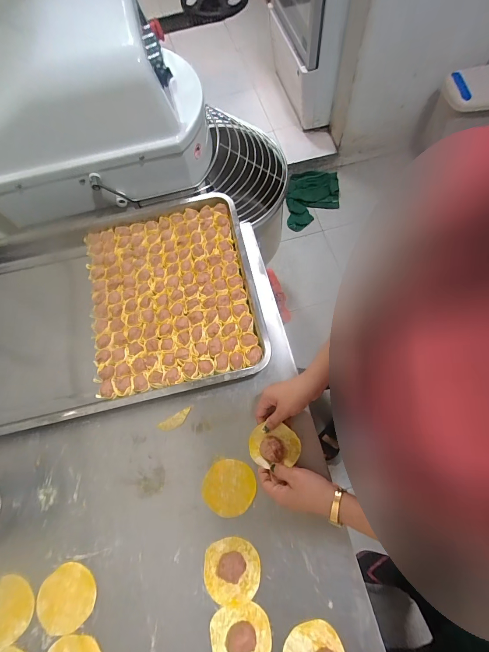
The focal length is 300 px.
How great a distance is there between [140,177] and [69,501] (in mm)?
655

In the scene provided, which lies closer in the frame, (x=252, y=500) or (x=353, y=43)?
(x=252, y=500)

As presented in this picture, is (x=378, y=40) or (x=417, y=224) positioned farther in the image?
(x=417, y=224)

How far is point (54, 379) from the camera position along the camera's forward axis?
0.799 meters

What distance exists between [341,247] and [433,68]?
81.1 cm

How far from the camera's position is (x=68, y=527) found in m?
0.478

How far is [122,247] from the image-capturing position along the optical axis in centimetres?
61.8

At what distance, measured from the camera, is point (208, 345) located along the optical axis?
20.80 inches

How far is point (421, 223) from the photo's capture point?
152.5 cm

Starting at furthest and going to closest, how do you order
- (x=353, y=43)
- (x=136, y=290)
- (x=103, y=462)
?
(x=353, y=43) → (x=136, y=290) → (x=103, y=462)

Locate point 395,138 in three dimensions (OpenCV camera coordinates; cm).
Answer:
(79.7, -98.2, 152.6)

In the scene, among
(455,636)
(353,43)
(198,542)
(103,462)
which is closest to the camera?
(198,542)

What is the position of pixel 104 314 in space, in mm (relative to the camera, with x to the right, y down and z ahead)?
(-255, -21, 575)

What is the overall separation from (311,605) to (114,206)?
2.896 ft

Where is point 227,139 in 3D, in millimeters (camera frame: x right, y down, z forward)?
(-39, -490, 798)

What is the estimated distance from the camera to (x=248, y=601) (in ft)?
1.375

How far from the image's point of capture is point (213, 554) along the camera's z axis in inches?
17.55

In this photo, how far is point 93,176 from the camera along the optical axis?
674 mm

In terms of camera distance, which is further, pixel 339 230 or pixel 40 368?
pixel 339 230

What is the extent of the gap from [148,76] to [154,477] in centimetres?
72.2

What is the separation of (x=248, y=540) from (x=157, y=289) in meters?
0.451

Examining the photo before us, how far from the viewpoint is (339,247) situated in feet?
4.995

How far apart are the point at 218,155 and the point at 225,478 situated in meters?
0.756
